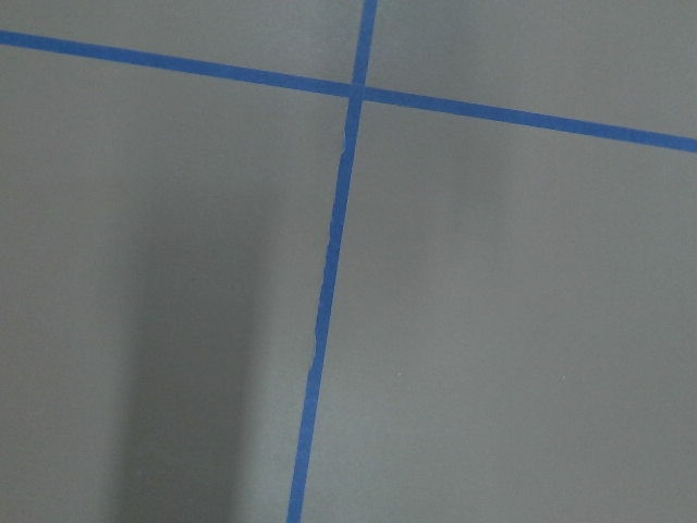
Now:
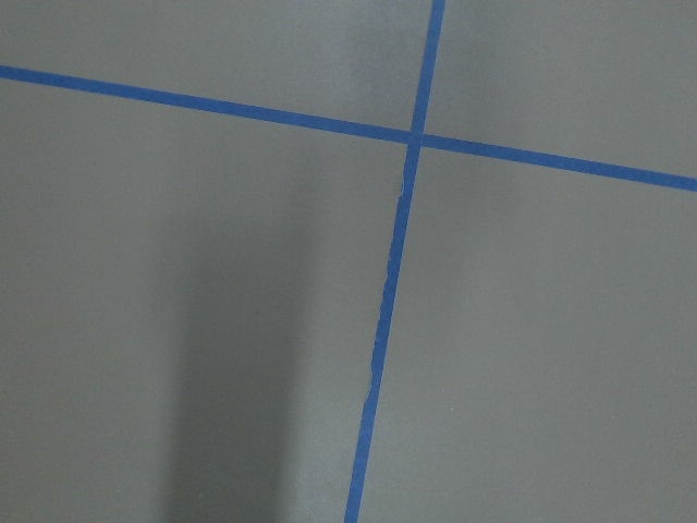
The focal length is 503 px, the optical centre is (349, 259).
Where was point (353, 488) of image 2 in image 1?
[299, 459]
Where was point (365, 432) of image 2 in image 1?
[310, 400]
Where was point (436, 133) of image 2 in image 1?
[378, 86]
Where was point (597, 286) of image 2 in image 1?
[547, 243]
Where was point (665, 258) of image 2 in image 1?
[616, 214]
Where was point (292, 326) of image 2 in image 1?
[231, 294]
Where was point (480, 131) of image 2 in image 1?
[425, 83]
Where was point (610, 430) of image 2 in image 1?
[560, 390]
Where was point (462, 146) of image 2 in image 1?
[406, 100]
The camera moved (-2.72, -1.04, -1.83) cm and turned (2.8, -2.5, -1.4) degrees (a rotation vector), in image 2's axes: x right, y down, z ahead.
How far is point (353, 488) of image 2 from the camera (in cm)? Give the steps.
In image 1: (299, 459)
Lens distortion: small
Without the rotation = (299, 459) rotated by (-2.8, 2.5, 1.4) degrees = (315, 486)
Disparity in x = 315 - 353 = -38 px
Pixels from centre = 315 - 349 = -34 px
Depth = (focal length · move right - pixels from centre · move ahead) / disparity = (503 · (-2.72) - (-34) · (-1.83)) / (-38) = (-1368.16 - 62.22) / (-38) = -1430.38 / (-38) = 37.6 cm
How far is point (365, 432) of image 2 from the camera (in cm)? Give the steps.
In image 1: (310, 400)
Lens distortion: small
Without the rotation = (310, 400) rotated by (-2.8, 2.5, 1.4) degrees = (328, 426)
Disparity in x = 328 - 365 = -37 px
Pixels from centre = 328 - 349 = -21 px
Depth = (focal length · move right - pixels from centre · move ahead) / disparity = (503 · (-2.72) - (-21) · (-1.83)) / (-37) = (-1368.16 - 38.43) / (-37) = -1406.59 / (-37) = 38.0 cm
